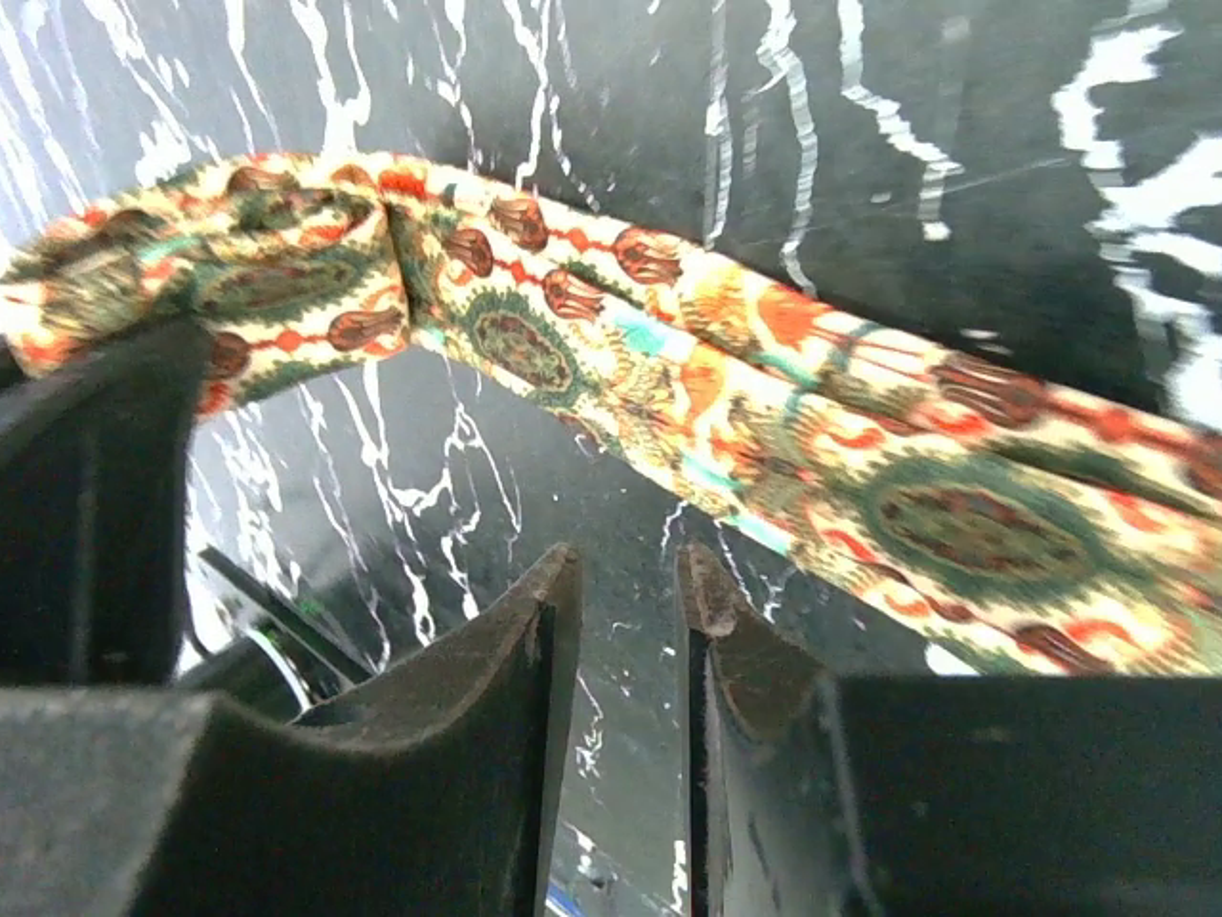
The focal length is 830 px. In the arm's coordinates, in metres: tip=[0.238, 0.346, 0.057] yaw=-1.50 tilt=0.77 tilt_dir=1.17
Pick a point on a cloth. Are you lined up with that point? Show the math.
Cloth: pixel (1083, 539)
Spot straight below the gripper: (724, 492)
Error right in the picture ≈ 0.067 m
Error up in the picture ≈ 0.019 m (measured parallel to the ground, though from here the point appears below the landing spot)
Picture right, in the arm's axes = (cos(yaw), sin(yaw)) = (cos(-1.50), sin(-1.50)) = (0.071, -0.997)
Picture up, in the arm's axes = (-sin(yaw), cos(yaw)) = (0.997, 0.071)
Move = error right · picture right + error up · picture up = 0.067 · (0.071, -0.997) + 0.019 · (0.997, 0.071) = (0.024, -0.065) m
Goal = tip + move = (0.238, 0.346) + (0.024, -0.065) = (0.262, 0.281) m
Distance to move = √(0.024² + (-0.065)²) = 0.069 m
Lined up (within 0.02 m)? 0.069 ≥ 0.02, so no
